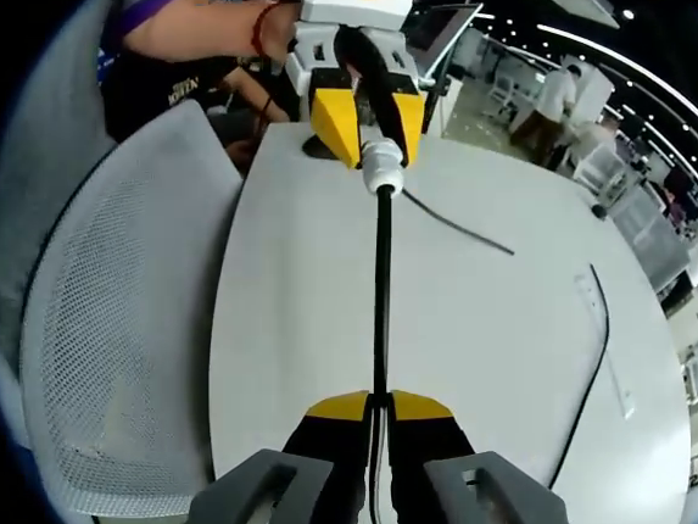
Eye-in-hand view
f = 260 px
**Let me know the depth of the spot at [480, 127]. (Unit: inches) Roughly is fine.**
Roughly 119 in from the viewpoint.

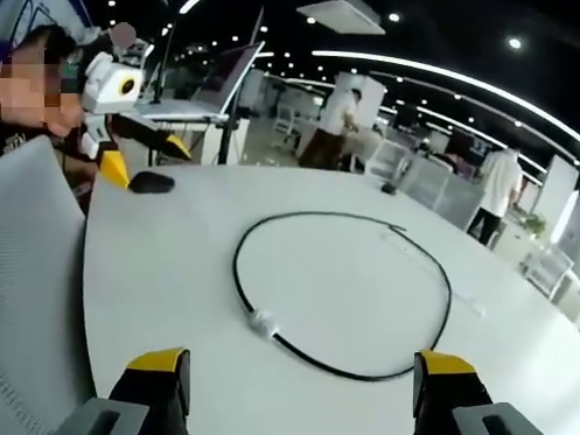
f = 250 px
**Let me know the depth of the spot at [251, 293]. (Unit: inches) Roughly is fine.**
Roughly 12 in from the viewpoint.

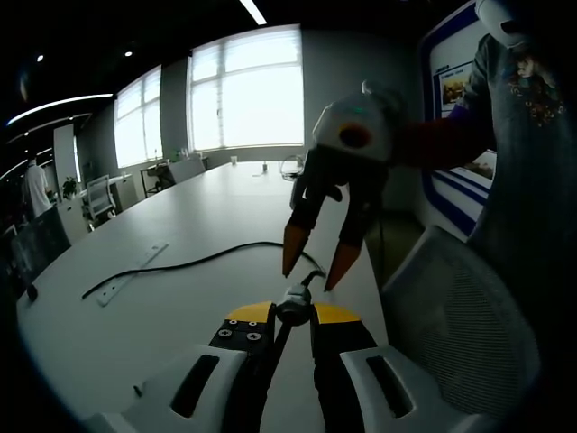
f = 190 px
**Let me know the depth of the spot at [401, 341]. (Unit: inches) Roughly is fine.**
Roughly 9 in from the viewpoint.

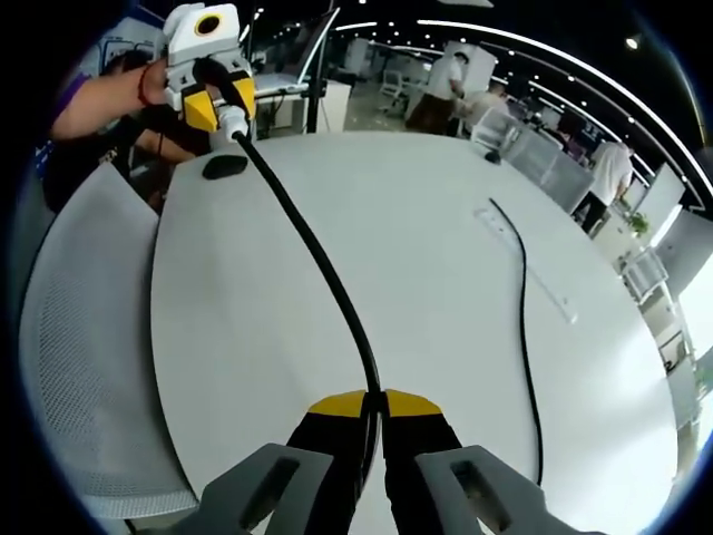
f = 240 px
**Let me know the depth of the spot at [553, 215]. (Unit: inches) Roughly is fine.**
Roughly 23 in from the viewpoint.

